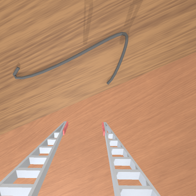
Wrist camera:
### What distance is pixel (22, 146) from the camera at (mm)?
245 mm

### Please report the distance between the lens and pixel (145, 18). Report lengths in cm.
19.0 cm

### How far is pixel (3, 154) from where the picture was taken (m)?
0.247 m

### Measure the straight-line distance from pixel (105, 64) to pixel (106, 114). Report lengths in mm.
104 mm

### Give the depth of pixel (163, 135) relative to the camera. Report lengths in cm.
25.8 cm

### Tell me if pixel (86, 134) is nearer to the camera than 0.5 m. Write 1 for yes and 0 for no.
1

